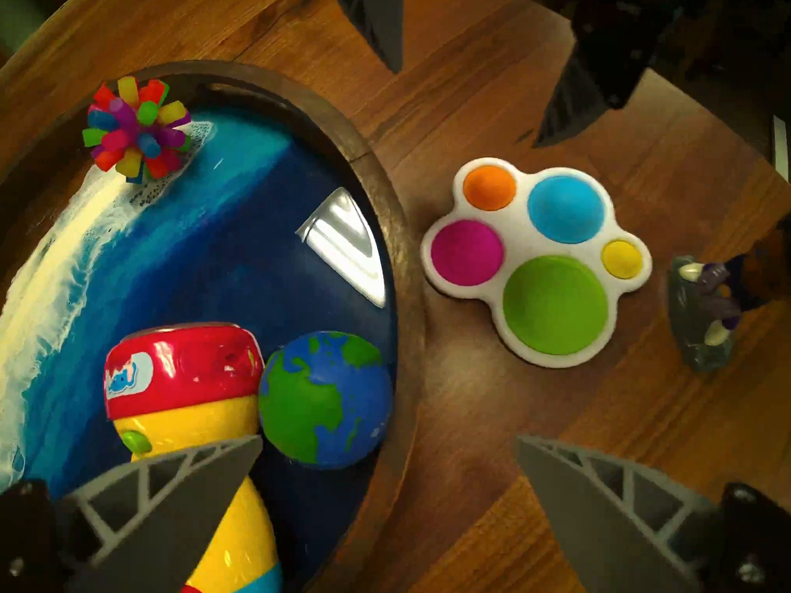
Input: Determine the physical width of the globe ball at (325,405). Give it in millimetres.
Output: For the globe ball at (325,405), the width is 59 mm.
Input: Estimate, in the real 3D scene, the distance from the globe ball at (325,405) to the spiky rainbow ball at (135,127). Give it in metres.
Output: The segment joining the globe ball at (325,405) and the spiky rainbow ball at (135,127) has a length of 0.223 m.
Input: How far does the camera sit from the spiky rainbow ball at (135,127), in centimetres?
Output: Relative to the camera, the spiky rainbow ball at (135,127) sits at a depth of 21.6 cm.
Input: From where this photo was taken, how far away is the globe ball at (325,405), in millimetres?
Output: In camera coordinates, the globe ball at (325,405) has a depth of 151 mm.
